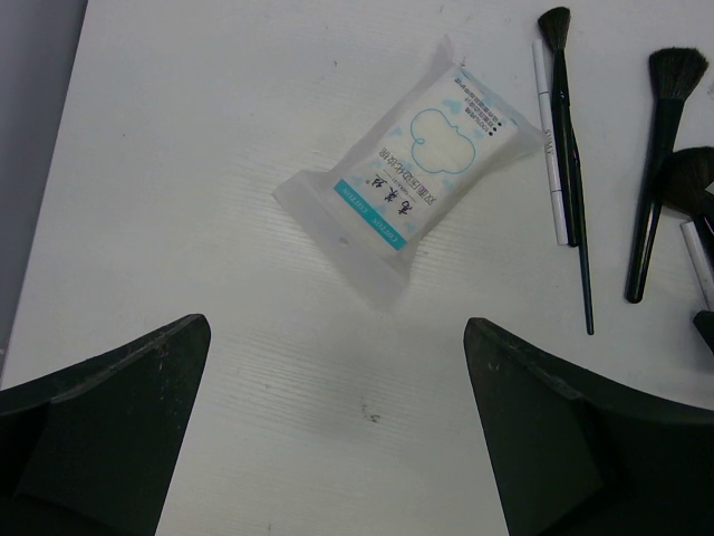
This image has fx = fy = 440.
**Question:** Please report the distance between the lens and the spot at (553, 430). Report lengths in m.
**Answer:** 0.085 meters.

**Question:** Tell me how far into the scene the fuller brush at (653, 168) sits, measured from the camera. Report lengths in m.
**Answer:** 0.314 meters.

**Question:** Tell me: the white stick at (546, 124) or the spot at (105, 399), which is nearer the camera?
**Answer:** The spot at (105, 399).

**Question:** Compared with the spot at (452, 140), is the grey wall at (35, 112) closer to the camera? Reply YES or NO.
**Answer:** NO.

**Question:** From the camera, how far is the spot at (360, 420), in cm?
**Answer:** 32.9 centimeters.

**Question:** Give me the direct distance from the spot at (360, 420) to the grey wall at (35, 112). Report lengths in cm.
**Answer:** 35.3 centimeters.

